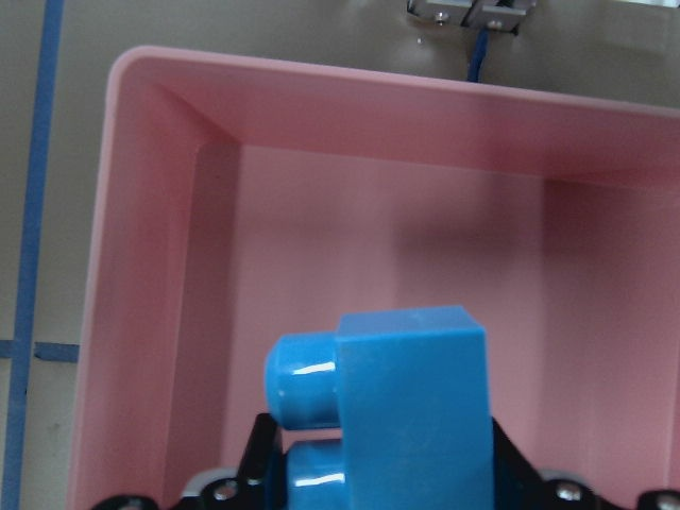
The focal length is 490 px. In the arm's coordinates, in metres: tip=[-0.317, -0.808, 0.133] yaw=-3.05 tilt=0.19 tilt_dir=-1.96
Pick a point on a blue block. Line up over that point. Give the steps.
Blue block: pixel (397, 377)
Where the gripper would land: (381, 433)
Gap right in the image ≈ -0.002 m
Gap up in the image ≈ 0.026 m
Image right, in the arm's axes = (cos(yaw), sin(yaw)) = (cos(-3.05), sin(-3.05)) = (-0.996, -0.091)
Image up, in the arm's axes = (-sin(yaw), cos(yaw)) = (0.091, -0.996)
Move = gap right * image right + gap up * image up = -0.002 * (-0.996, -0.091) + 0.026 * (0.091, -0.996) = (0.004, -0.026) m
Target = tip + move = (-0.317, -0.808) + (0.004, -0.026) = (-0.313, -0.834) m
Distance to move = sqrt(0.004^2 + (-0.026)^2) = 0.026 m
Lined up before moving (within 0.02 m)? 0.026 >= 0.02, so no
